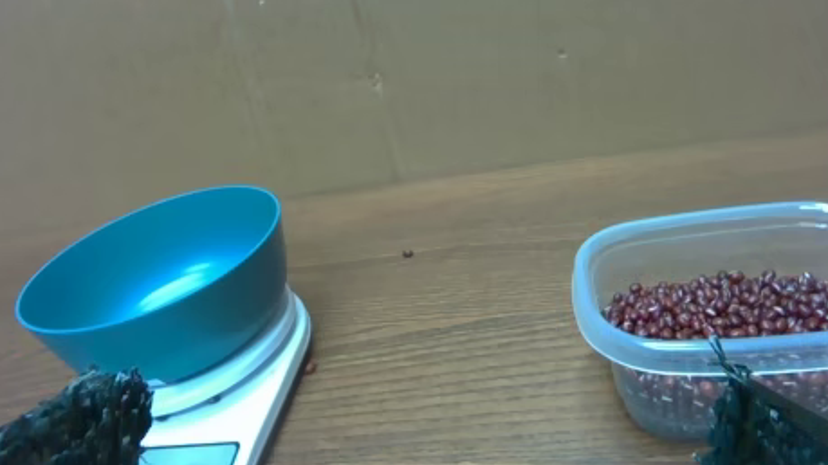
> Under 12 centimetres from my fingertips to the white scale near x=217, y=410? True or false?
False
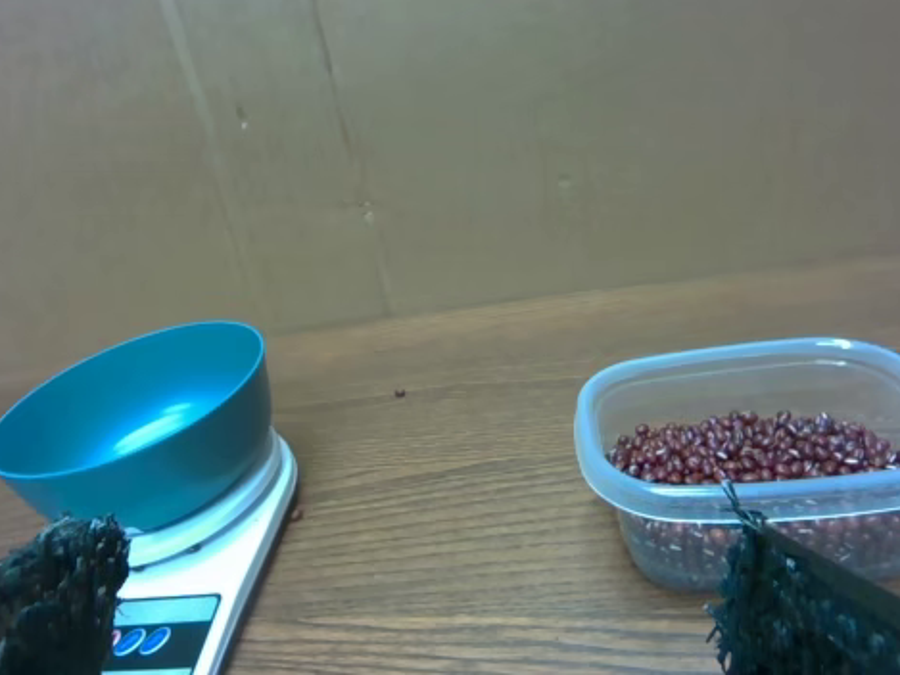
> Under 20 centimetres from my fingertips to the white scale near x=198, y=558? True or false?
False
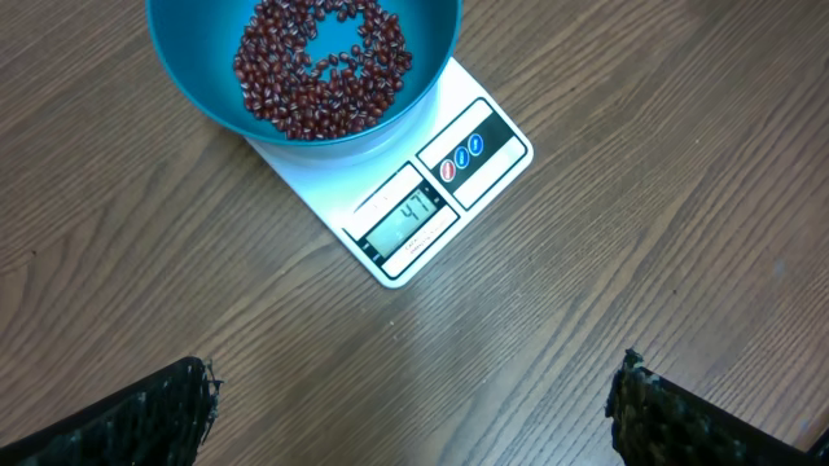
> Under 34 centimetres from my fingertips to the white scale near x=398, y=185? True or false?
True
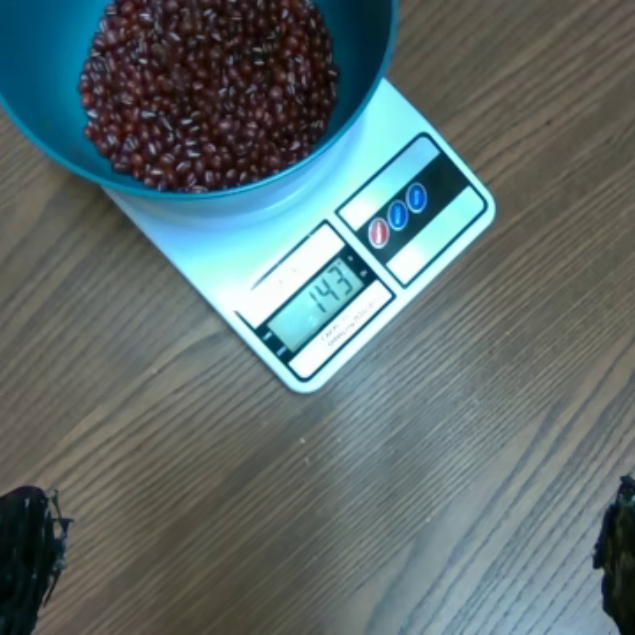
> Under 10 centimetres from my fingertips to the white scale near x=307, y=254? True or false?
False
